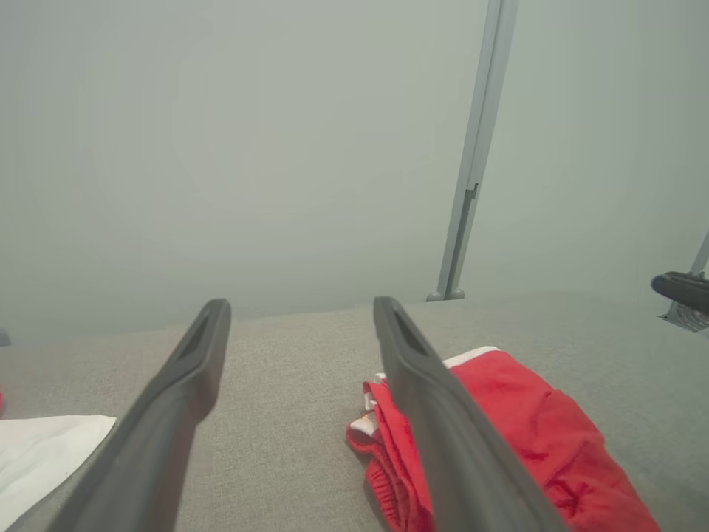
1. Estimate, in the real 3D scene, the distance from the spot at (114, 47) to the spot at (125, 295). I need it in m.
Roughly 0.420 m
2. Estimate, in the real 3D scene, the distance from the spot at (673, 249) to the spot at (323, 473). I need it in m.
Roughly 1.379 m
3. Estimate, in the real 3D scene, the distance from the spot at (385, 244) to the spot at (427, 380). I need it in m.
Roughly 0.745 m
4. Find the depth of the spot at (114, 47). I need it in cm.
Roughly 51.4 cm
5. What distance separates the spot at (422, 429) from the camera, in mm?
Roughly 75 mm
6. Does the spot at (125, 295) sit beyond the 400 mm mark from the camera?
Yes
